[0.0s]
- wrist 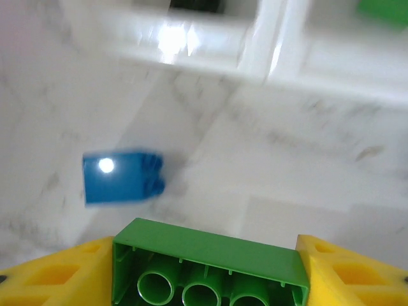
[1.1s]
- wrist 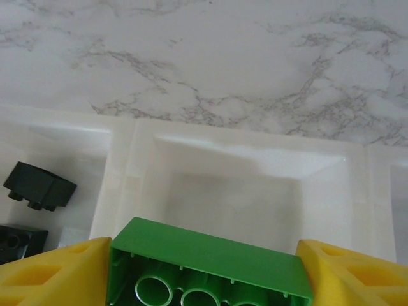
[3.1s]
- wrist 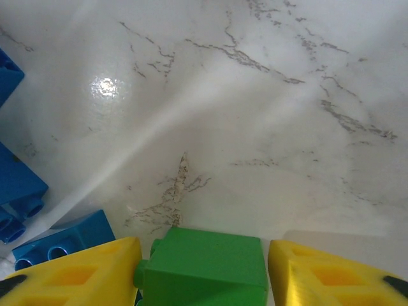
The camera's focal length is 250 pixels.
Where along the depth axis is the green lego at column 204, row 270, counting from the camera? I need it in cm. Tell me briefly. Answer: 7.8 centimeters or so.
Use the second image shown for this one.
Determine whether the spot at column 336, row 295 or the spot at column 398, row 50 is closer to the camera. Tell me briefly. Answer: The spot at column 336, row 295 is closer to the camera.
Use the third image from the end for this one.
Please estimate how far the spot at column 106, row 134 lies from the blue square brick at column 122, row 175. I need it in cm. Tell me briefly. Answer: It's about 5.2 centimeters.
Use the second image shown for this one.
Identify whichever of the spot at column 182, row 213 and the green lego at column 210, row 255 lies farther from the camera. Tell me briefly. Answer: Looks like the spot at column 182, row 213.
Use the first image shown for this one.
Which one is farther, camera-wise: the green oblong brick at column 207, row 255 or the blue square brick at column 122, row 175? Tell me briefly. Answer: The more distant is the blue square brick.
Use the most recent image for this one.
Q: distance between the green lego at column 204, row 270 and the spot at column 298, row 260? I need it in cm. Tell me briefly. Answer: About 2.8 centimeters.
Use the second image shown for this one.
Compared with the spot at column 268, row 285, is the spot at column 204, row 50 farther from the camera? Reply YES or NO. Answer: YES
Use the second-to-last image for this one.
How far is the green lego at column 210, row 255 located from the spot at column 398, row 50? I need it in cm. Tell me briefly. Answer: Somewhere around 27.4 centimeters.
